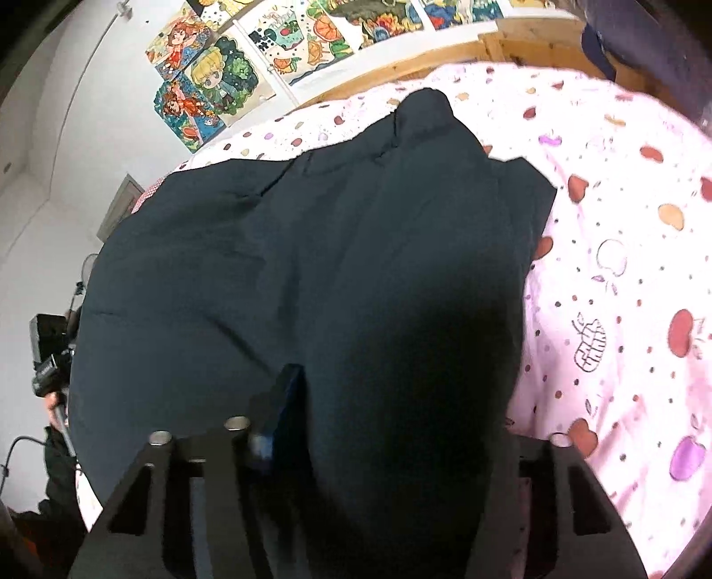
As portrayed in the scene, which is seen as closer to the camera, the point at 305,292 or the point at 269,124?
the point at 305,292

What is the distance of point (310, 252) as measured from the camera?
0.496 ft

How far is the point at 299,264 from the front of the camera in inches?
5.90

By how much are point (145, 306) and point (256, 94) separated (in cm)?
98.1

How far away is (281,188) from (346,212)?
57 millimetres

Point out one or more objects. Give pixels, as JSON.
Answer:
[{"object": "pink apple-print sheet", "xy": [623, 267]}]

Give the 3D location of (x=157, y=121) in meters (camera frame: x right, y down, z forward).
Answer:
(-0.885, -0.786, 0.772)

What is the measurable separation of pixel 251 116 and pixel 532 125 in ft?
3.357

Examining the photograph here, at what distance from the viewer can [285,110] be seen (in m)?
0.800

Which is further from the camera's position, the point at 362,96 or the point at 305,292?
the point at 362,96

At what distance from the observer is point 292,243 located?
0.157 metres

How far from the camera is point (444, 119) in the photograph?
0.497 ft

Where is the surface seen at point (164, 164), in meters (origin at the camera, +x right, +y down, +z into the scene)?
(-0.939, -0.658, 0.965)

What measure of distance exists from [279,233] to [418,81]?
0.361m

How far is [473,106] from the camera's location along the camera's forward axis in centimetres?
21.2

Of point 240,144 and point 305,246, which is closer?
point 305,246

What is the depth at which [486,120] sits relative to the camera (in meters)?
0.187

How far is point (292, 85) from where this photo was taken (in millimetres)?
716
